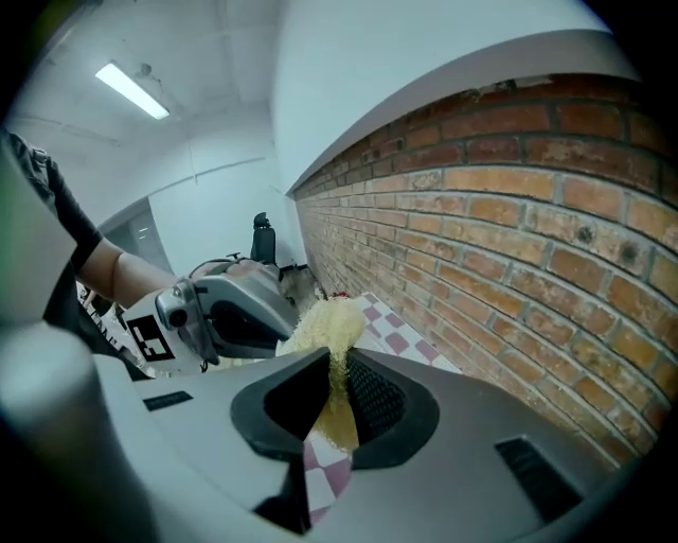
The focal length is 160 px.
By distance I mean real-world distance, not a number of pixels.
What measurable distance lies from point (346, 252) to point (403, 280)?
1.659ft

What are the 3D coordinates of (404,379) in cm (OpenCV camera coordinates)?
(3.1, 5.0, 6.2)

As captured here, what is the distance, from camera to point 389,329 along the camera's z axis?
58.5 cm

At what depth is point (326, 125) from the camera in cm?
46.4

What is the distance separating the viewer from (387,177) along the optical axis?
0.49 metres

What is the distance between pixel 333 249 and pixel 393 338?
882 mm

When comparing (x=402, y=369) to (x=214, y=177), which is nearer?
(x=402, y=369)

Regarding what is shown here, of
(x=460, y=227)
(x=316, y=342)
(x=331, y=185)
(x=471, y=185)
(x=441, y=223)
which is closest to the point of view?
(x=316, y=342)

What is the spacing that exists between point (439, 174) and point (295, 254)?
291.4 centimetres

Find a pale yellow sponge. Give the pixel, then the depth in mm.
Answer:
(324, 325), 108 mm

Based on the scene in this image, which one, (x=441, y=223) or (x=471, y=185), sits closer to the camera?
(x=471, y=185)

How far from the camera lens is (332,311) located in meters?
0.11

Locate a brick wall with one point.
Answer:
(510, 211)

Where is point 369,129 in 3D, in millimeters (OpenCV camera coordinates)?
(96, -423, 387)

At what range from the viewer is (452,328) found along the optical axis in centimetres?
38.9

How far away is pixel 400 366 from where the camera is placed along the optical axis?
0.250 ft

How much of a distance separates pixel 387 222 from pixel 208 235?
3.03 m

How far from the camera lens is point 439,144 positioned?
0.28 metres

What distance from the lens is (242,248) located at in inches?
103.62
